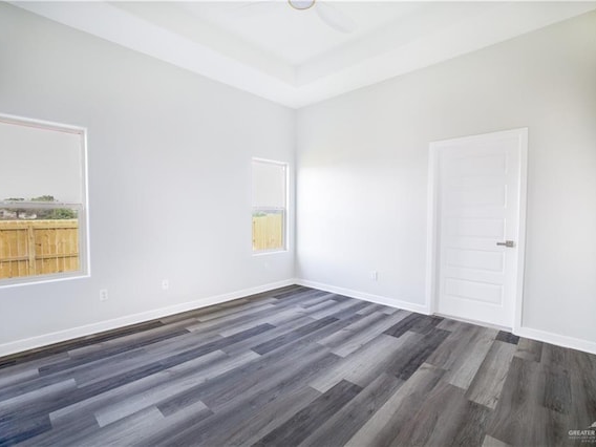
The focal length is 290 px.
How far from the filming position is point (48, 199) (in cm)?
297

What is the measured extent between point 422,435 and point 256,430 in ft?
3.33

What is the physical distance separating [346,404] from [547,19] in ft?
13.1

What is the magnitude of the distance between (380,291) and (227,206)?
262 centimetres

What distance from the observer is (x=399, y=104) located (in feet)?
13.5

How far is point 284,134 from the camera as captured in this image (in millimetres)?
5258

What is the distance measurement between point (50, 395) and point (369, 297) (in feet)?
12.3

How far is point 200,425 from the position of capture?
6.14ft

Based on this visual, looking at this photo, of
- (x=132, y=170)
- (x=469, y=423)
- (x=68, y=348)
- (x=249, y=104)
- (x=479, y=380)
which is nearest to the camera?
(x=469, y=423)

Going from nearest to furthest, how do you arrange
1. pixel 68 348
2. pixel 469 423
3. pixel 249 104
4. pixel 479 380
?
pixel 469 423 < pixel 479 380 < pixel 68 348 < pixel 249 104

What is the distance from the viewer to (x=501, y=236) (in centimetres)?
342

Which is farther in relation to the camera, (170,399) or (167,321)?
(167,321)

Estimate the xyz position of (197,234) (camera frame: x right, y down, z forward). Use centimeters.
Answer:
(-140, 15, 408)

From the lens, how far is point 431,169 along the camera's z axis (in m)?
3.83

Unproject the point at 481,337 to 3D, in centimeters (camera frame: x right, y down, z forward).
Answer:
(197, 123, 322)

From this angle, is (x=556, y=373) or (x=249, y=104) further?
(x=249, y=104)

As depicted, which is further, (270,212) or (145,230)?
(270,212)

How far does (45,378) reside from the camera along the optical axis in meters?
2.38

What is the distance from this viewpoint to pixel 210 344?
3.00 m

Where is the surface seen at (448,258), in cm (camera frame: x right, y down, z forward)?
(193, 45, 383)

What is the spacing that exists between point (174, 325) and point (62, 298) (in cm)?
117

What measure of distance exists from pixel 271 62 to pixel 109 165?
2.49 m

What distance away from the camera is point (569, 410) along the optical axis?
205cm
